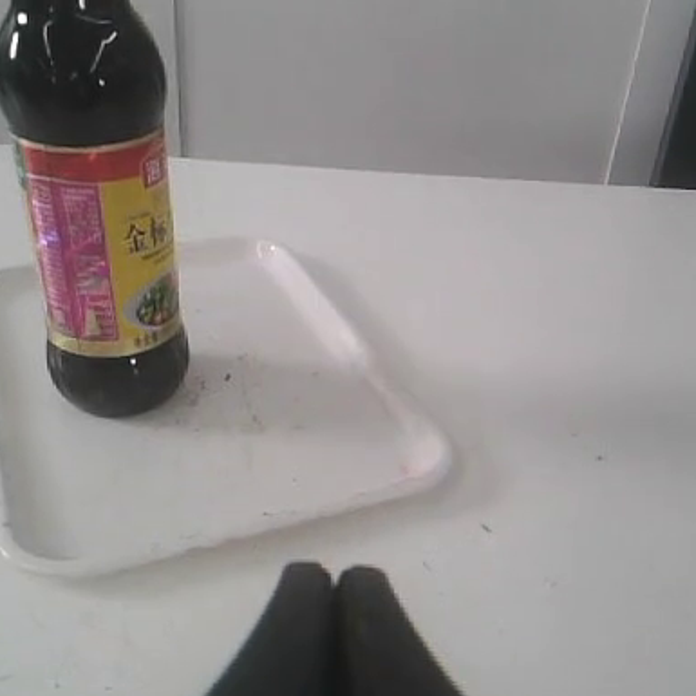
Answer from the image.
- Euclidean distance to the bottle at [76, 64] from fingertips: 268 millimetres.
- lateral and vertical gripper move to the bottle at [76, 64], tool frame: 89 millimetres left, 71 millimetres up.
